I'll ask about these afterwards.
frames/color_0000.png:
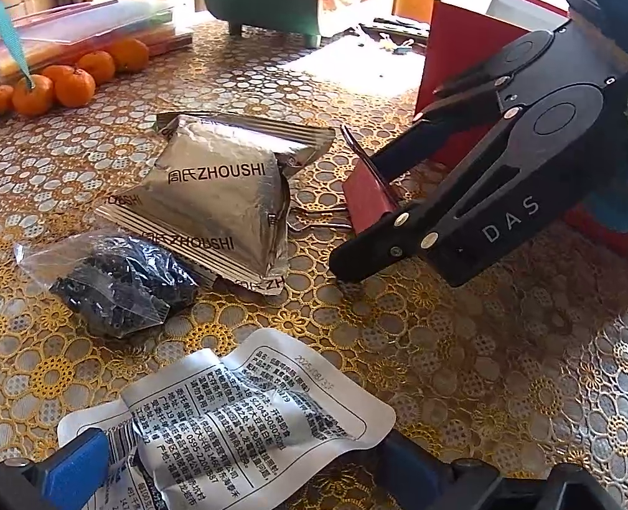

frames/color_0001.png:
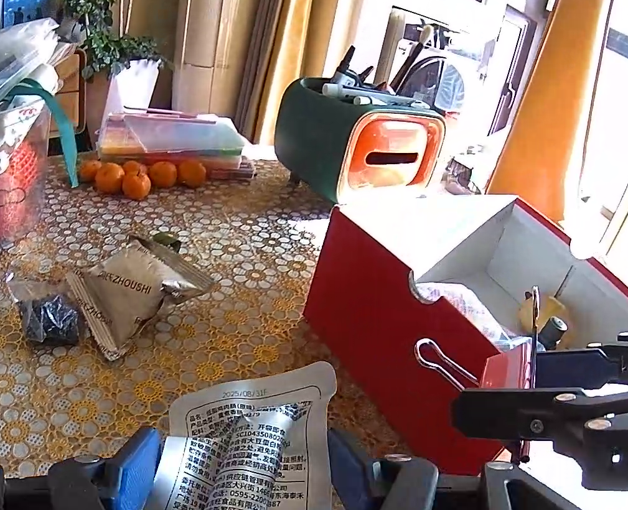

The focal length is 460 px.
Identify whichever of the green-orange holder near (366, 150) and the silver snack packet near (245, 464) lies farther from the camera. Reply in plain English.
The green-orange holder is further away.
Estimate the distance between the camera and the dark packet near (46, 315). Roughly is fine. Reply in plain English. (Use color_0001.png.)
Its depth is about 297 mm.
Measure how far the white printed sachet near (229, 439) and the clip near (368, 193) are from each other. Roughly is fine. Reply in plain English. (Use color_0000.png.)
About 143 mm, straight-line.
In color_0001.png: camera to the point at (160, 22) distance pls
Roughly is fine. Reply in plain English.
That's 1671 mm.
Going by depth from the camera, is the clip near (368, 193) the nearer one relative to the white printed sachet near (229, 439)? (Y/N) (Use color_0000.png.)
N
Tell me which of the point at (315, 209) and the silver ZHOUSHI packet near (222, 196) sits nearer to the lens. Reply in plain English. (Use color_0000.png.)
The silver ZHOUSHI packet near (222, 196) is closer to the camera.
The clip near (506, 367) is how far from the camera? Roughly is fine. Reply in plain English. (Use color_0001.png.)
About 178 mm from the camera.
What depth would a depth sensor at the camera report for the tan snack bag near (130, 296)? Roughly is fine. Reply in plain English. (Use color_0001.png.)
It's roughly 336 mm from the lens.
